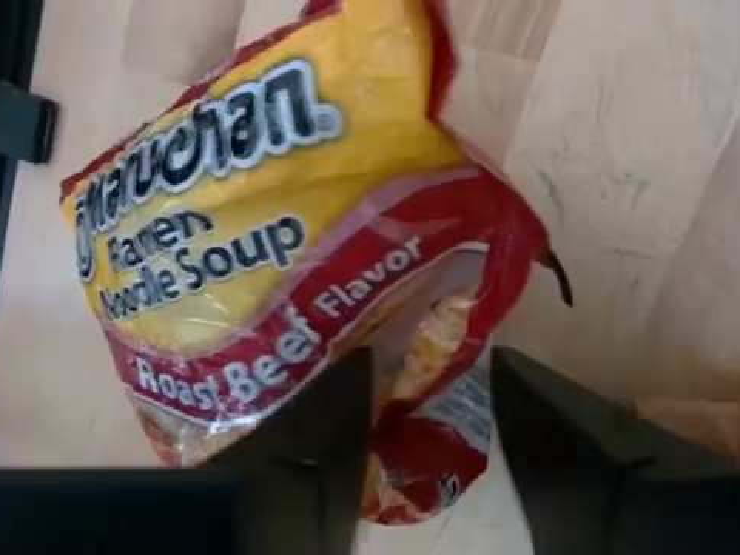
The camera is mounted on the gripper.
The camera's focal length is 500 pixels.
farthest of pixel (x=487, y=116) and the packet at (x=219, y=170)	pixel (x=487, y=116)
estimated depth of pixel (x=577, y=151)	12.4 cm
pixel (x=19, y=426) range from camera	21.9 cm
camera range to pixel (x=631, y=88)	11.8 cm
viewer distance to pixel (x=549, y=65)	12.5 cm
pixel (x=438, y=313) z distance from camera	9.0 cm
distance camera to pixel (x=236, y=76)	8.7 cm
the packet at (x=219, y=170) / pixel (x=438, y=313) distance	4.7 cm
